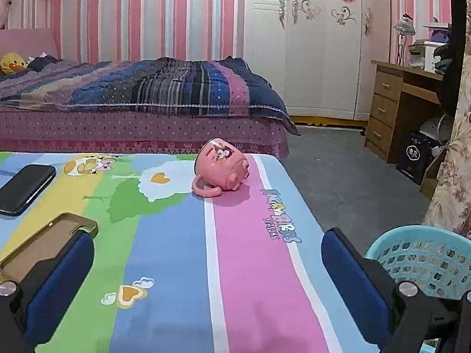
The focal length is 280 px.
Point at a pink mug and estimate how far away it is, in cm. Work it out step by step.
Pixel: (221, 164)
Opposite edges: (194, 165), (248, 172)
Span in the image = sqrt((248 - 194)**2 + (172 - 165)**2) = 54 px
Actual span ~ 9.1 cm
Distance from the camera = focal length * actual span / span in the image = 280 * 9.1 / 54 = 47.2 cm
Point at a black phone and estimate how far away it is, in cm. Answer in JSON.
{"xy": [12, 199], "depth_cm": 38.5}
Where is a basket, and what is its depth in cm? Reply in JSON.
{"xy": [414, 244], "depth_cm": 32.7}
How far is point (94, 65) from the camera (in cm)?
255.4
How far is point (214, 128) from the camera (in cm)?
121.5
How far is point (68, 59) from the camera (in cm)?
302.4
